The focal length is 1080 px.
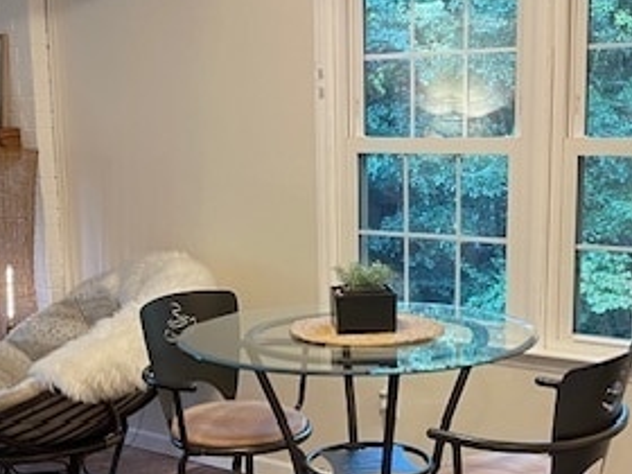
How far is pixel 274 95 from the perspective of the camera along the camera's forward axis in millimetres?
4078

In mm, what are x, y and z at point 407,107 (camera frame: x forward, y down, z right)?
(3825, -450, 321)

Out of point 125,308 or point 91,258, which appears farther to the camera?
point 91,258

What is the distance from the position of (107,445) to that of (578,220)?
1816 millimetres

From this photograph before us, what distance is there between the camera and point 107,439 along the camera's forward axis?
12.6ft

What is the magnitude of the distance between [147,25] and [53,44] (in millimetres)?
593

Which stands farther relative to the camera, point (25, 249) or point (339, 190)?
point (25, 249)

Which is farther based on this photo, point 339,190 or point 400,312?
point 339,190

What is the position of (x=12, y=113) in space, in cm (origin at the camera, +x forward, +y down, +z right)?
(494, -54, -136)

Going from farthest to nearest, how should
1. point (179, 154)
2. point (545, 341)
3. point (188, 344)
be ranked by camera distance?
point (179, 154)
point (545, 341)
point (188, 344)

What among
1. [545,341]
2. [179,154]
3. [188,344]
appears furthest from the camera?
[179,154]

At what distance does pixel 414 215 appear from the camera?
3832 mm

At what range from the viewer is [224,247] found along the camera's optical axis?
432 cm

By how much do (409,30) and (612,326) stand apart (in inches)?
48.5

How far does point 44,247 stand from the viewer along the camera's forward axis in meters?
4.92

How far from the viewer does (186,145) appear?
14.4 ft

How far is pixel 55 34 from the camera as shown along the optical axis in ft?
15.8

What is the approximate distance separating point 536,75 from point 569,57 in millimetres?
117

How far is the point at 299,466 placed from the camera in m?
2.66

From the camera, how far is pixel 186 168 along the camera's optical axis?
4415 mm

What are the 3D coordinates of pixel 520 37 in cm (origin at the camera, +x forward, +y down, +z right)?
(347, -63, 65)

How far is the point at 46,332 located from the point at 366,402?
4.41 feet

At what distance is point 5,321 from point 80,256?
0.44 metres
